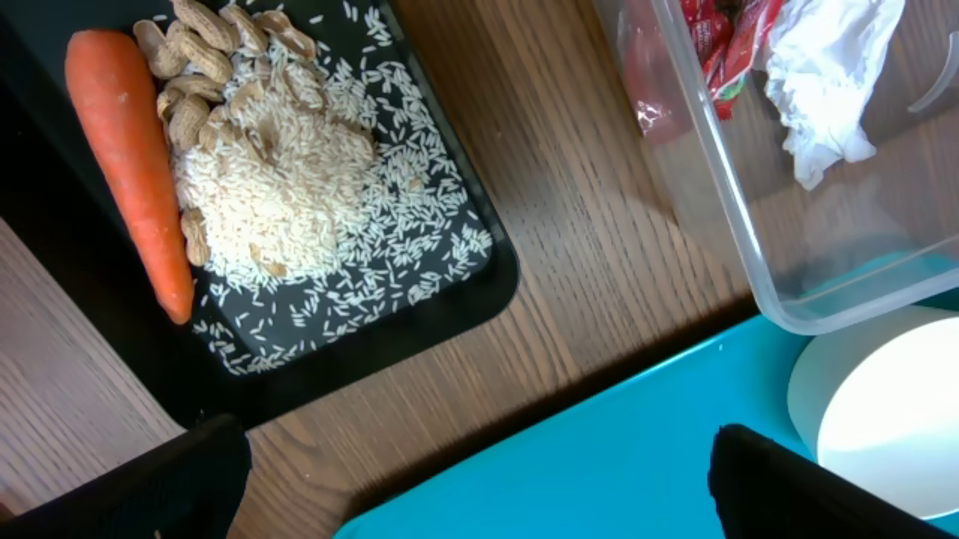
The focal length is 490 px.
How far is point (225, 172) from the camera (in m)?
0.225
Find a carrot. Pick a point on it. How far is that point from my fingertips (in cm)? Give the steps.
Where the fingertips would meet: at (476, 442), depth: about 9.5 cm
Carrot: at (132, 165), depth: about 21.1 cm
Forward = object depth - fingertip depth = 21.1 - 9.5 = 11.6 cm
Right of the fingertips: about -15.2 cm
Down from the fingertips: about -8.0 cm
Distance = sqrt(forward^2 + right^2 + down^2) = sqrt(11.6^2 + (-15.2)^2 + (-8.0)^2) = 20.7 cm
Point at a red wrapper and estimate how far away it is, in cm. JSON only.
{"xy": [717, 45], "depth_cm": 20.8}
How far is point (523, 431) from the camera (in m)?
0.282
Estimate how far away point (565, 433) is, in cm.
29.2
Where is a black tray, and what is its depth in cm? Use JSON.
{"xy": [465, 277], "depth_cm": 25.9}
